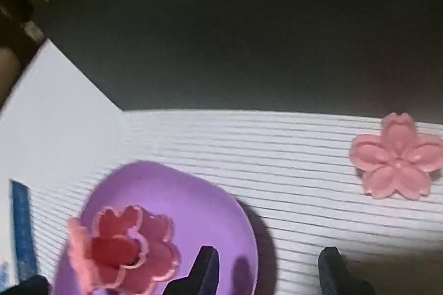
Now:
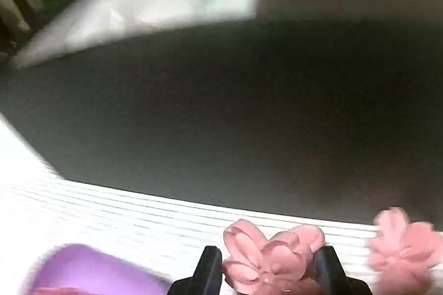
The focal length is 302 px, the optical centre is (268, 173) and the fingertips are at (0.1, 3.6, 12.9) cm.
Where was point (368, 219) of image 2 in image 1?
out of view
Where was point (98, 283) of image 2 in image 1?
[163, 202]
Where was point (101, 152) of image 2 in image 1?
[163, 75]
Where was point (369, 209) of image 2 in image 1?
[439, 111]
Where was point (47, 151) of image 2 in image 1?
[107, 80]
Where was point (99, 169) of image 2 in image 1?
[162, 93]
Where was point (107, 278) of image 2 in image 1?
[173, 197]
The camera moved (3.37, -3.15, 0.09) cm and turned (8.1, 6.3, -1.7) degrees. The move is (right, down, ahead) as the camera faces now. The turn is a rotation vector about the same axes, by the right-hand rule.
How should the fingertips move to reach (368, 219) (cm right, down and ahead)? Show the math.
Same point in image 1: out of view, so can't triangulate
Depth ≈ 16.0 cm
Right of the camera ≈ 5.6 cm
Down from the camera ≈ 2.6 cm
Offset = (right, down, depth) - fingertips = (5.6, 2.6, 16.0) - (0.1, 3.6, 12.9) = (5.5, -1.0, 3.1) cm
Would the fingertips close on that exact spot? no
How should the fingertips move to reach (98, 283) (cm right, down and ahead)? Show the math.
Same point in image 1: (163, 202)
Lens distortion: too large to triangulate
Depth ≈ 15.3 cm
Right of the camera ≈ -10.3 cm
Down from the camera ≈ 6.7 cm
Offset = (right, down, depth) - fingertips = (-10.3, 6.7, 15.3) - (0.1, 3.6, 12.9) = (-10.4, 3.1, 2.4) cm
Would the fingertips close on that exact spot? no
